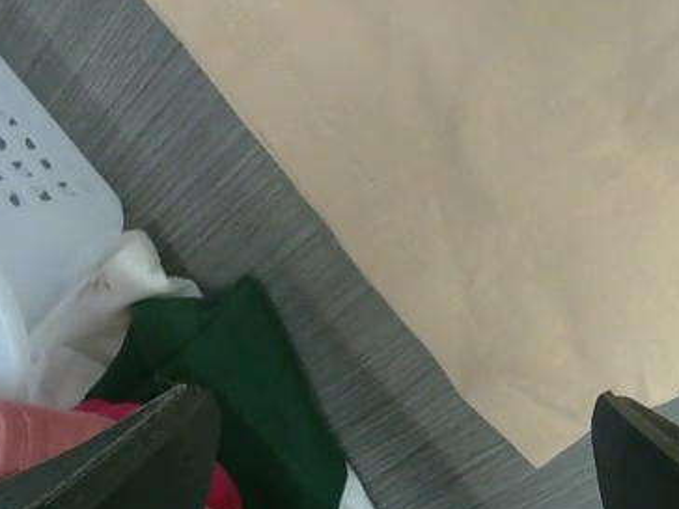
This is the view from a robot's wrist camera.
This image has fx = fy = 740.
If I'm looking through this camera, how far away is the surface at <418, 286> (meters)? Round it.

I'd estimate 0.27 m.

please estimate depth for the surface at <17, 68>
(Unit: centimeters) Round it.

Roughly 31 cm.

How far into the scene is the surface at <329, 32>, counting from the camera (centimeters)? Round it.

Its depth is about 25 cm.

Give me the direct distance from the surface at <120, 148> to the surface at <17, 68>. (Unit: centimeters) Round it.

Straight line: 5 cm.

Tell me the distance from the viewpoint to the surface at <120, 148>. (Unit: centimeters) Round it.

About 31 cm from the camera.

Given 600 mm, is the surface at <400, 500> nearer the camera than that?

Yes.

